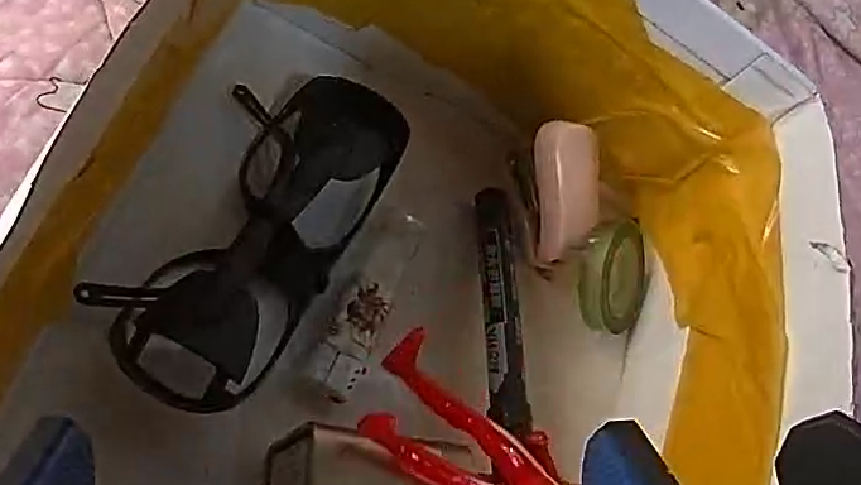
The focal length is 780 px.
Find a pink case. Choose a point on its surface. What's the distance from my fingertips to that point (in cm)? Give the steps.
Where the fingertips would meet: at (336, 422), depth: about 13.1 cm
Pink case: at (561, 174), depth: about 30.9 cm
Forward = object depth - fingertip depth = 30.9 - 13.1 = 17.8 cm
Right of the fingertips: about 9.2 cm
Down from the fingertips: about -5.3 cm
Straight-line distance = sqrt(forward^2 + right^2 + down^2) = sqrt(17.8^2 + 9.2^2 + (-5.3)^2) = 20.7 cm
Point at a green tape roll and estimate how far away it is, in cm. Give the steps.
Position in the image: (612, 277)
Edge pixels: (605, 332), (618, 221)
Apparent size = sqrt((618 - 605)^2 + (332 - 221)^2) = 112 px
Actual size: about 4.6 cm
Distance = focal length * actual size / apparent size = 780 * 4.6 / 112 = 32.0 cm
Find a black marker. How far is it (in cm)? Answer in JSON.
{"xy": [504, 310], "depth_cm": 27.8}
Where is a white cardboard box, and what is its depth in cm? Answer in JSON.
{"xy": [9, 239], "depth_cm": 13.0}
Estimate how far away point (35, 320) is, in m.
0.203
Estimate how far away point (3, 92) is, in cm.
26.2
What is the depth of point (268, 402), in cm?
25.1
